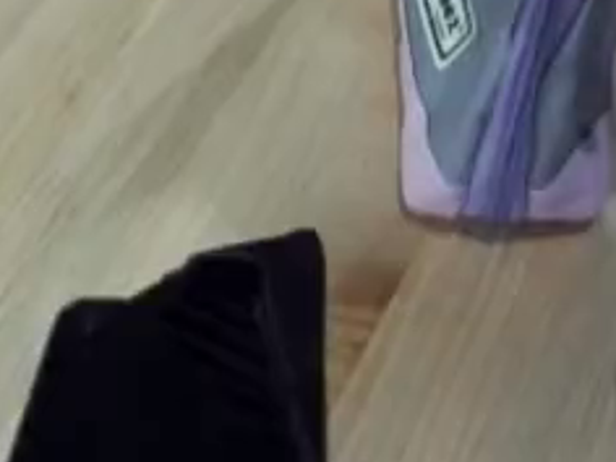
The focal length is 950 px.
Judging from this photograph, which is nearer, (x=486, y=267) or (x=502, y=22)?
(x=502, y=22)

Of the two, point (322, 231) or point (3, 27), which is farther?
point (3, 27)

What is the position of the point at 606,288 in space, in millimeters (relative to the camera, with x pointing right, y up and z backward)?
(101, -19, -322)

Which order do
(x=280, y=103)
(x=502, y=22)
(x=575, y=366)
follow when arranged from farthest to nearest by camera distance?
1. (x=280, y=103)
2. (x=575, y=366)
3. (x=502, y=22)

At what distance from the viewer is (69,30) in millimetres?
379

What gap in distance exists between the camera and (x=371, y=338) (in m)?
0.32

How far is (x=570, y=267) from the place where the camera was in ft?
1.07

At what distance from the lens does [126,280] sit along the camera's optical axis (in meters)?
0.33

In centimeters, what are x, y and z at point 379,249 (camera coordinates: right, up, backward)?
(2.5, -0.6, -33.3)

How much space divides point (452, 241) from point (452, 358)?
0.04 m

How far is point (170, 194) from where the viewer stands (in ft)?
1.14

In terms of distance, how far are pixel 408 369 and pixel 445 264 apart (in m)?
0.04

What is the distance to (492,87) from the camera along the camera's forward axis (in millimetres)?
279

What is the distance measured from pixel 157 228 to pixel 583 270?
150mm

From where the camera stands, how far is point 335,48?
1.209ft

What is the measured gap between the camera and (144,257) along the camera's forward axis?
0.34 metres

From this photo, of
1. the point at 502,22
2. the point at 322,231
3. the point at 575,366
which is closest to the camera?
the point at 502,22

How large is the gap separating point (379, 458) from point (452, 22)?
0.454ft

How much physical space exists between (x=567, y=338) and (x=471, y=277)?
0.04 metres

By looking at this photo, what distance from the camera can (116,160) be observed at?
13.91 inches

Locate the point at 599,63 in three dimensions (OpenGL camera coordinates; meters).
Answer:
(0.088, 0.050, -0.283)

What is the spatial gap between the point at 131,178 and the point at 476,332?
13.6 centimetres

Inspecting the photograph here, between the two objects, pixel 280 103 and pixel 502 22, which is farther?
pixel 280 103
